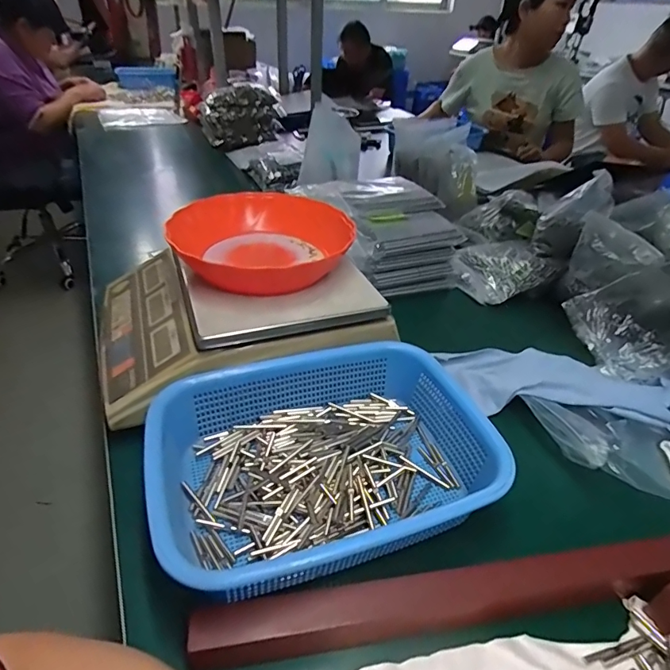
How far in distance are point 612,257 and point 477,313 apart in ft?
0.658

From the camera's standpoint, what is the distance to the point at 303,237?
593 mm

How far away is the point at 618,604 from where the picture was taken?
1.140 feet

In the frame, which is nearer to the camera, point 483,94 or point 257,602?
point 257,602

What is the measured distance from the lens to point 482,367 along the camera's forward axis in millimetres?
564

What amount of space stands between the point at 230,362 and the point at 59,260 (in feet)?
6.478

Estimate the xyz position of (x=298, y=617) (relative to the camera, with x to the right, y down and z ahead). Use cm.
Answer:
(-2.4, 18.8, 29.6)

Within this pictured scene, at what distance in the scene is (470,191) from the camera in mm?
918

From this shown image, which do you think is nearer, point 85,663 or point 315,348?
point 85,663

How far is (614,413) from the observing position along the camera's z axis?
0.479 meters

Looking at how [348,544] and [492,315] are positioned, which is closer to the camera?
[348,544]

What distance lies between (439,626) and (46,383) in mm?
1879

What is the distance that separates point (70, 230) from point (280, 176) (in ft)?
5.436

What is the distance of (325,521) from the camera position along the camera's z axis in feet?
1.223

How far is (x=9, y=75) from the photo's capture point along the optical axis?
1408mm

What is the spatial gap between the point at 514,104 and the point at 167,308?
52.24 inches

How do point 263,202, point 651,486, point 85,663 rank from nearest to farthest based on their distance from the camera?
point 85,663 → point 651,486 → point 263,202

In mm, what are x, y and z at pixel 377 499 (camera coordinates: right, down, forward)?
(38, 149, 402)

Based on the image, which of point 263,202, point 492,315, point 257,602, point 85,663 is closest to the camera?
point 85,663

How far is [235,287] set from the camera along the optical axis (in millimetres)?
460

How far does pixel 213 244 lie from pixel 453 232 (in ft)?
1.198

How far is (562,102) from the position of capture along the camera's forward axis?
1.361 m

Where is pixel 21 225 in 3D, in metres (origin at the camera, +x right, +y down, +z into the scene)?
(-1.339, -0.467, 1.901)
